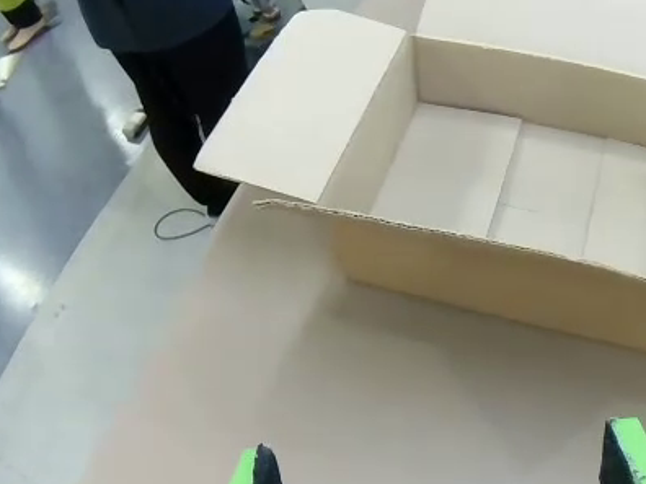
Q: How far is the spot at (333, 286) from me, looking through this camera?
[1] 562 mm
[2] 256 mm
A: 1
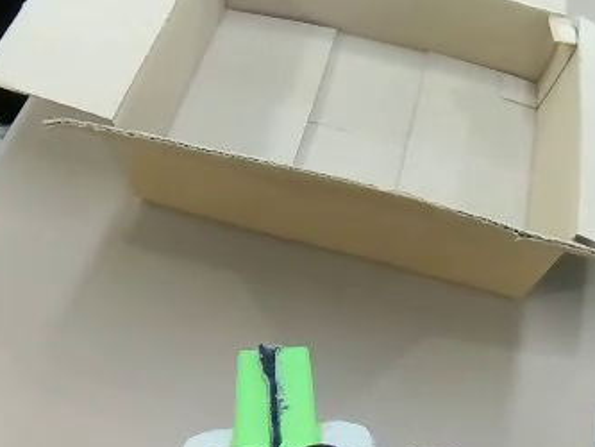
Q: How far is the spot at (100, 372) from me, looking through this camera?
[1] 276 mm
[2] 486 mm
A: 2
